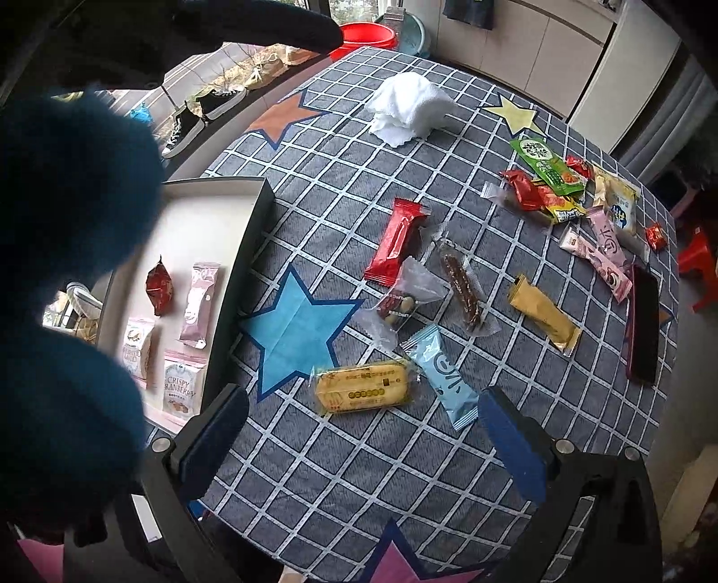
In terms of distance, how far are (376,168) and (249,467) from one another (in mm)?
336

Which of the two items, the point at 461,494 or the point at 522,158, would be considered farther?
the point at 522,158

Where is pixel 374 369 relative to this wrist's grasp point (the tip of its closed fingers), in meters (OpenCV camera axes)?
(0.010, 0.014, 0.092)

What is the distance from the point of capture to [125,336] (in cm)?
23.2

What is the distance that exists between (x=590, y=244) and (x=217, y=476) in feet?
1.563

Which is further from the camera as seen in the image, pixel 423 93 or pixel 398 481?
pixel 423 93

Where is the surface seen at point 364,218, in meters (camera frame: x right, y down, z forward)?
(0.004, -0.089, 0.270)

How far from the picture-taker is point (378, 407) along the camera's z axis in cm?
21.8

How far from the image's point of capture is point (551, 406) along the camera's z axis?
0.210 metres

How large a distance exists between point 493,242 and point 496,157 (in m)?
0.133

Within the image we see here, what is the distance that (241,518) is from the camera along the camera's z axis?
0.198 metres

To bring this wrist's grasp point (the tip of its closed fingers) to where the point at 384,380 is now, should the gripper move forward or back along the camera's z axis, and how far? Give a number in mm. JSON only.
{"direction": "forward", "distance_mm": 88}

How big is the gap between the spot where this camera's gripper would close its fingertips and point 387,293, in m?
0.113

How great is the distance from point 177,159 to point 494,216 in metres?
1.145

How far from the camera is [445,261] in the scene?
25.0 cm

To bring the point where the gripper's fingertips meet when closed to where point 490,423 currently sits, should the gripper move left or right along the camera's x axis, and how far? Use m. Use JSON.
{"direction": "right", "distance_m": 0.047}

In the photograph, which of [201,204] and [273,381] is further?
[201,204]

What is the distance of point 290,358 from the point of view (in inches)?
9.42

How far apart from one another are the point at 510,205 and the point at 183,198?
1.333 ft

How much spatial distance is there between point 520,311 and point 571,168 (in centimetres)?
25.2

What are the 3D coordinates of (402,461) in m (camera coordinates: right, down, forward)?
(0.036, 0.133, 0.210)

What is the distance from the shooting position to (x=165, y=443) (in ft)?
0.201

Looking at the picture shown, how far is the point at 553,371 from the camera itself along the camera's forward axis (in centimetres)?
21.9

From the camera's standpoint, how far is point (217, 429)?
0.252 feet

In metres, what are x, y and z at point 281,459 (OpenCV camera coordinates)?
(-0.071, 0.137, 0.215)
